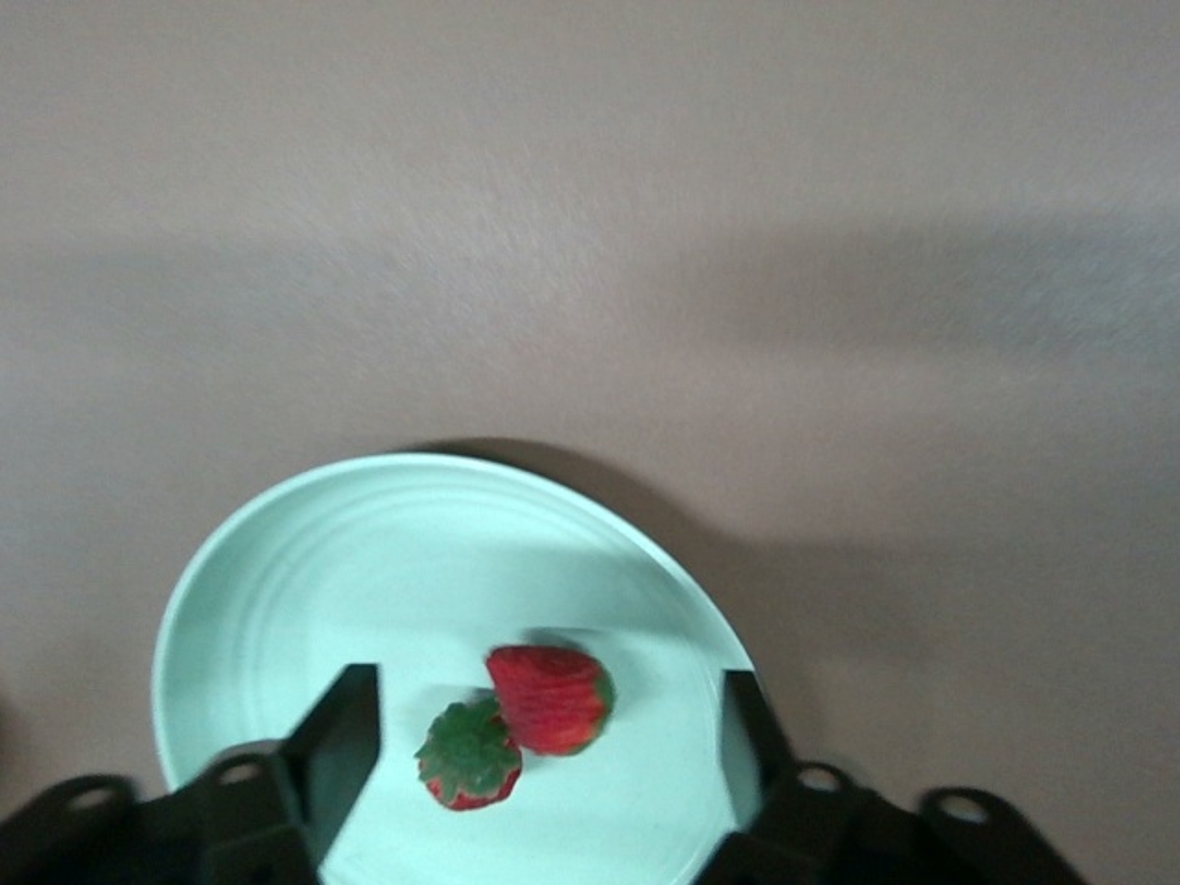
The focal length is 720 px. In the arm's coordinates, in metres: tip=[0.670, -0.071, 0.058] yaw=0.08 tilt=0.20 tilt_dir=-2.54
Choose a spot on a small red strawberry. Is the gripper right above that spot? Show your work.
Small red strawberry: at (555, 692)
Where the gripper would land: (592, 621)
Error right in the image ~ -0.008 m
Error up in the image ~ -0.013 m
Image right, in the arm's axes = (cos(yaw), sin(yaw)) = (cos(0.08), sin(0.08)) = (0.997, 0.080)
Image up, in the arm's axes = (-sin(yaw), cos(yaw)) = (-0.080, 0.997)
Move = error right * image right + error up * image up = -0.008 * (0.997, 0.080) + (-0.013) * (-0.080, 0.997) = (-0.007, -0.014) m
Target = tip + move = (0.670, -0.071) + (-0.007, -0.014) = (0.663, -0.085) m
Length of the move = sqrt((-0.007)**2 + (-0.014)**2) = 0.016 m
Lined up (within 0.02 m)? 0.016 < 0.02, so yes
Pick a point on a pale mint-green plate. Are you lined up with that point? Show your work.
Pale mint-green plate: at (412, 563)
Where the gripper would land: (592, 621)
Error right in the image ~ -0.058 m
Error up in the image ~ 0.017 m
Image right, in the arm's axes = (cos(yaw), sin(yaw)) = (cos(0.08), sin(0.08)) = (0.997, 0.080)
Image up, in the arm's axes = (-sin(yaw), cos(yaw)) = (-0.080, 0.997)
Move = error right * image right + error up * image up = -0.058 * (0.997, 0.080) + 0.017 * (-0.080, 0.997) = (-0.059, 0.012) m
Target = tip + move = (0.670, -0.071) + (-0.059, 0.012) = (0.611, -0.059) m
Length of the move = sqrt((-0.059)**2 + 0.012**2) = 0.060 m
Lined up (within 0.02 m)? 0.060 >= 0.02, so no
